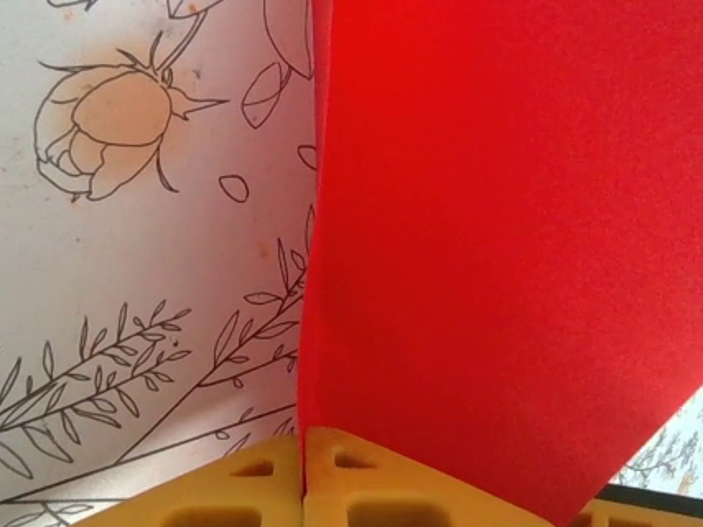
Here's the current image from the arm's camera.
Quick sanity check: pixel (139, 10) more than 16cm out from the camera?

No.

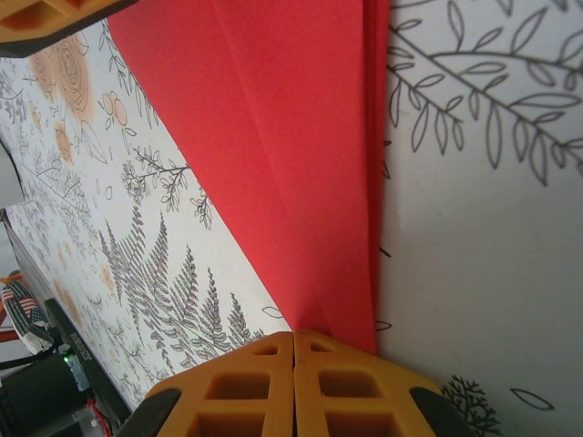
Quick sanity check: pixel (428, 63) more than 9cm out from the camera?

No.

